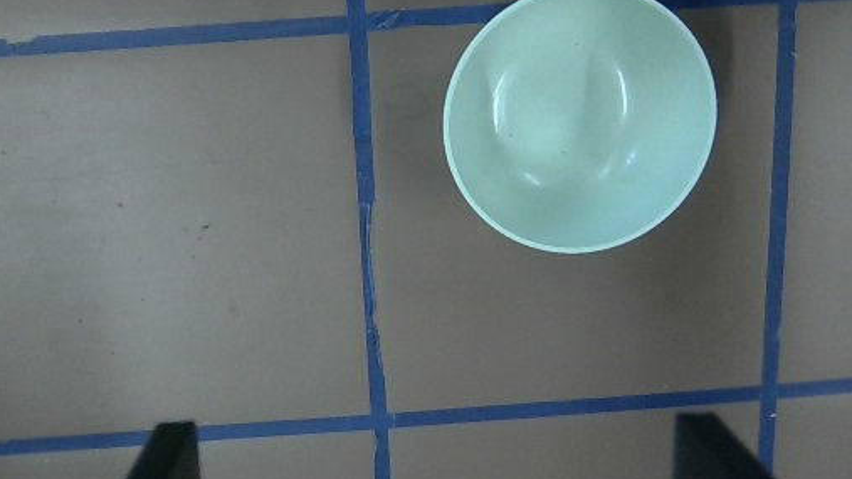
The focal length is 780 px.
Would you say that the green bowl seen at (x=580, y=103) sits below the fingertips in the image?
No.

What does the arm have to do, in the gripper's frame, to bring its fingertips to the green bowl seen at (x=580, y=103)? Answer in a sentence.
Your fingertips get to the green bowl if you move the hand 0.10 m to the right, 0.05 m up and 0.29 m forward.

